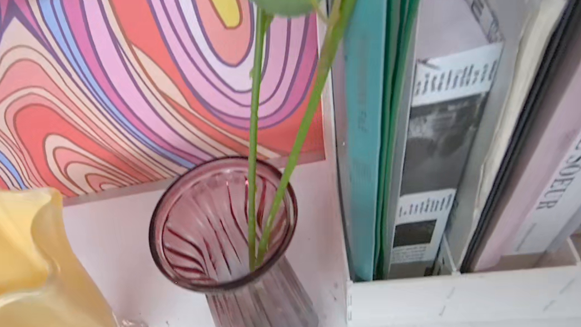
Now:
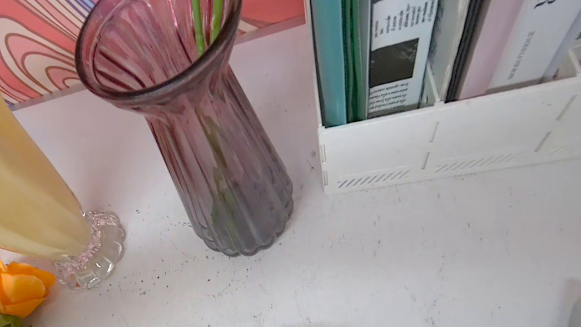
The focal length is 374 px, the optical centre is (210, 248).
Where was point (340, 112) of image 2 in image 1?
[368, 271]
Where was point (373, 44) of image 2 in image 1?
[398, 221]
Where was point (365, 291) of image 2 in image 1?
out of view
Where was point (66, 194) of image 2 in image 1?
[109, 318]
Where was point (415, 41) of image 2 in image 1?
[433, 221]
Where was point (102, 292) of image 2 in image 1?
out of view
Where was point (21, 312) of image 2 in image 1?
out of view
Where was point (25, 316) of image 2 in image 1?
out of view
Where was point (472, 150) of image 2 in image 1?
[485, 306]
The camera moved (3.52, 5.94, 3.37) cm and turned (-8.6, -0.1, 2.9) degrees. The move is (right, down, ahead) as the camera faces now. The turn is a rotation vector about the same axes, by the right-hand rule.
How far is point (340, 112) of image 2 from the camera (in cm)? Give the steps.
Match in image 1: (368, 271)
Lens distortion: small, but non-square pixels can throw off triangulation
Estimated depth ≈ 27.8 cm
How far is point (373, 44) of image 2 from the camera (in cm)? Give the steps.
Match in image 1: (398, 221)
Lens distortion: small, but non-square pixels can throw off triangulation
Estimated depth ≈ 25.9 cm
